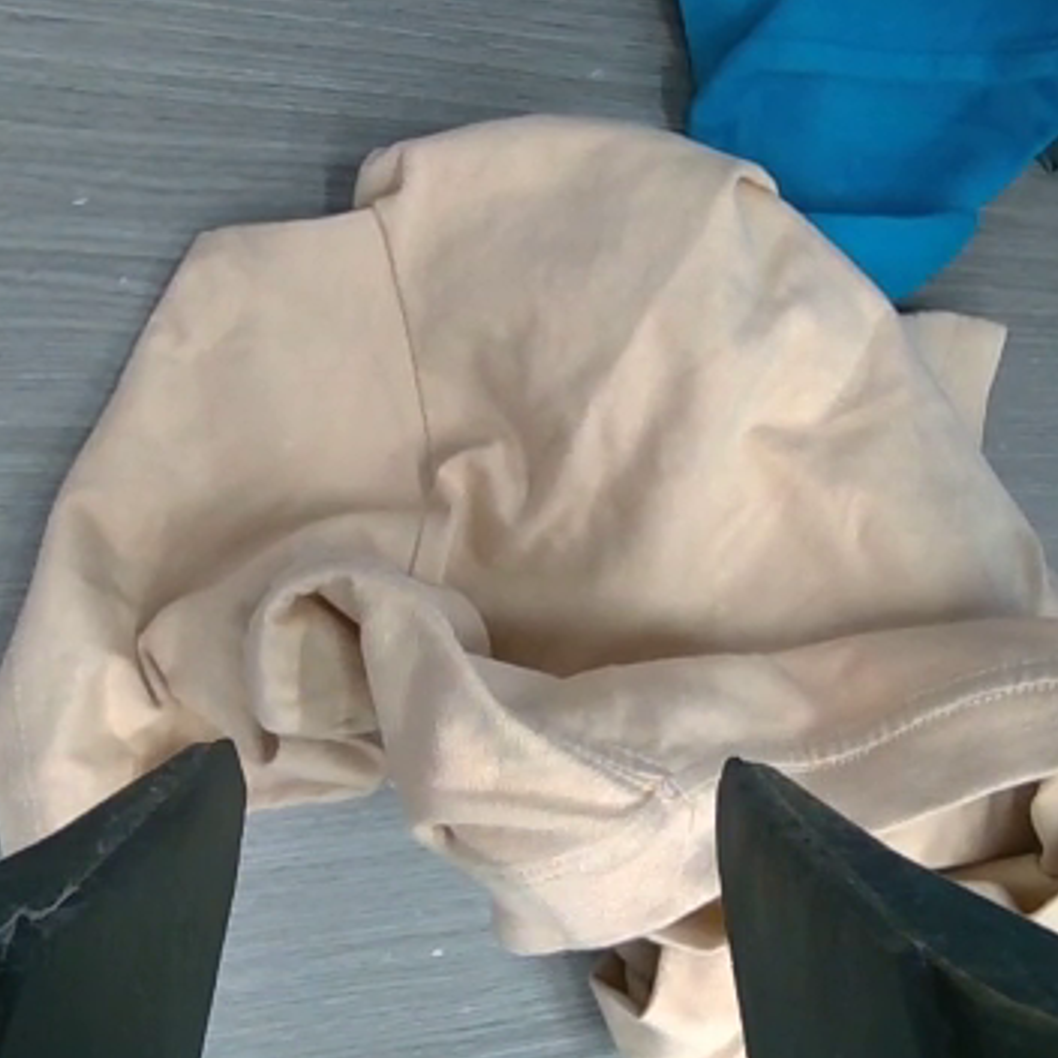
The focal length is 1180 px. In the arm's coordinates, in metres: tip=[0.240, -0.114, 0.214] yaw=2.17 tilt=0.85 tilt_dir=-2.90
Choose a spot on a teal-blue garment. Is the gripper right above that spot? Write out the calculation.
Teal-blue garment: pixel (891, 61)
Where the gripper would land: (287, 668)
Gap right in the image ~ 0.182 m
Gap up in the image ~ 0.165 m
Image right, in the arm's axes = (cos(yaw), sin(yaw)) = (cos(2.17), sin(2.17)) = (-0.564, 0.826)
Image up, in the arm's axes = (-sin(yaw), cos(yaw)) = (-0.826, -0.564)
Move = gap right * image right + gap up * image up = 0.182 * (-0.564, 0.826) + 0.165 * (-0.826, -0.564) = (-0.239, 0.057) m
Target = tip + move = (0.240, -0.114) + (-0.239, 0.057) = (0.001, -0.057) m
Length of the move = sqrt((-0.239)**2 + 0.057**2) = 0.246 m
Lined up (within 0.02 m)? 0.246 >= 0.02, so no
